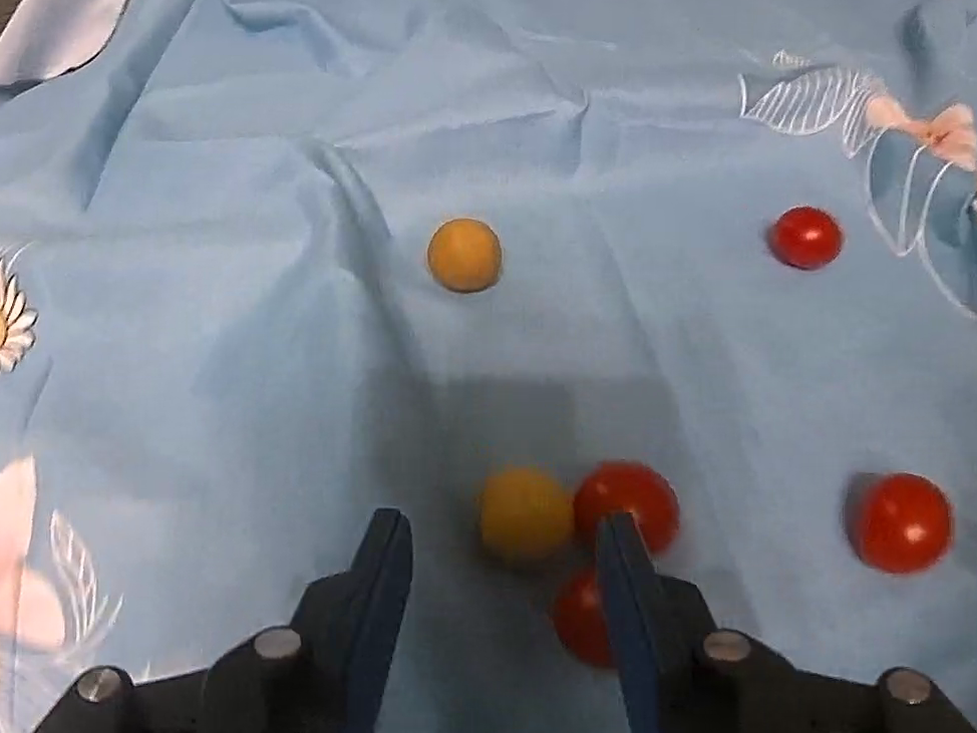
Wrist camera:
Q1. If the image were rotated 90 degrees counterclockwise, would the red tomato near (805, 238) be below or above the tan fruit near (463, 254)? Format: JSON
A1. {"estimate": "above"}

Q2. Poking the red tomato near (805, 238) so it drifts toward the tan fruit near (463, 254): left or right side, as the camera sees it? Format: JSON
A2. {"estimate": "right"}

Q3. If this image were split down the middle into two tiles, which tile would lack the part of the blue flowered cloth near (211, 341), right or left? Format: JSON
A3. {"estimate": "right"}

